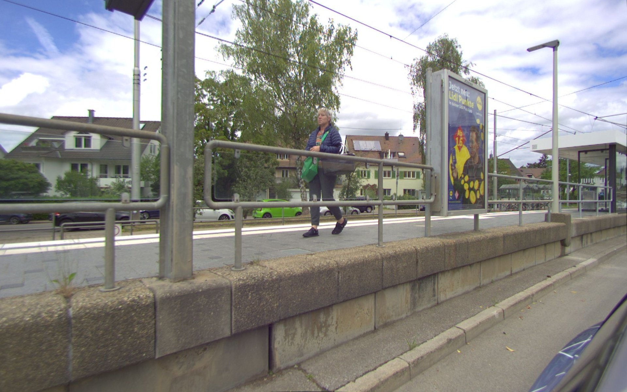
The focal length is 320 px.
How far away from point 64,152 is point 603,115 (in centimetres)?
4936

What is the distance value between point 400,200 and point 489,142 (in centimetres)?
243

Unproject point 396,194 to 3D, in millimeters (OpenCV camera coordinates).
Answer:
(980, 25, 3622)

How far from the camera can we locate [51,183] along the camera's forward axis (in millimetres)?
33928

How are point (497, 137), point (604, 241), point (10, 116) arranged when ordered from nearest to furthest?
1. point (10, 116)
2. point (604, 241)
3. point (497, 137)

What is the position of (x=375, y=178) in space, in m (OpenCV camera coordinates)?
(10.66, -2.09, 52.33)

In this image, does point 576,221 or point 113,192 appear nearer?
point 576,221

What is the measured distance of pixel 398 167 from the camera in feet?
11.8

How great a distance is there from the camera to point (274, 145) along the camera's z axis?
2572mm

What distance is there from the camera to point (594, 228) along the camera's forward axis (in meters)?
8.45

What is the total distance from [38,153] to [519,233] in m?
43.7

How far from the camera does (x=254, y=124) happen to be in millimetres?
19944

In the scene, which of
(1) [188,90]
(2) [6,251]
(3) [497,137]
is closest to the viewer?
(1) [188,90]

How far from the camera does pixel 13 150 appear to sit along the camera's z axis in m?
34.8

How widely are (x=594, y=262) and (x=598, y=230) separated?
3143 millimetres

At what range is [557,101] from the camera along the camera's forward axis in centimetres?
741

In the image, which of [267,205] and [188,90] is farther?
[267,205]

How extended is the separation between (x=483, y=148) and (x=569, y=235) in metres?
3.96

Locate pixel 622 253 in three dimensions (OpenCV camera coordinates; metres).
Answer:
(8.06, 1.50, 8.33)

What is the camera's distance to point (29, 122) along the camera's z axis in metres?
1.63

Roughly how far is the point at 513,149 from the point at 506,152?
658mm

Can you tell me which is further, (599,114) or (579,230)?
(599,114)

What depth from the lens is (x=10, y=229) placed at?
709 inches
